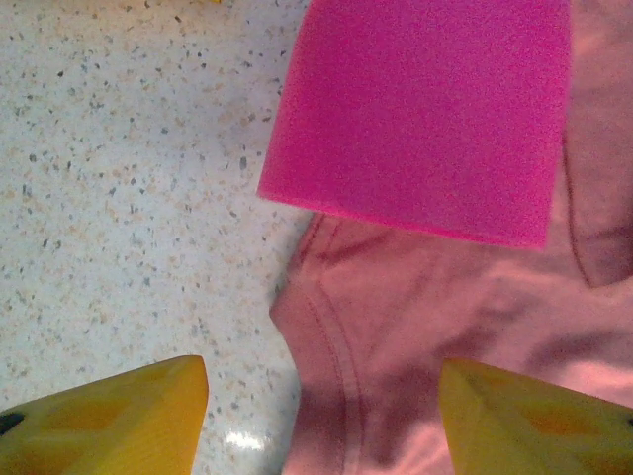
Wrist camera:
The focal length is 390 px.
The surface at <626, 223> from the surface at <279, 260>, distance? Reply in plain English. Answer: ~14.3 centimetres
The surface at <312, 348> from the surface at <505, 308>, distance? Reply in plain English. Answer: ~8.4 centimetres
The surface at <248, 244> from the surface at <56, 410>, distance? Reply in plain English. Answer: ~10.7 centimetres
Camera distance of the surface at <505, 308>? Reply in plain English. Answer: 16.0 centimetres.
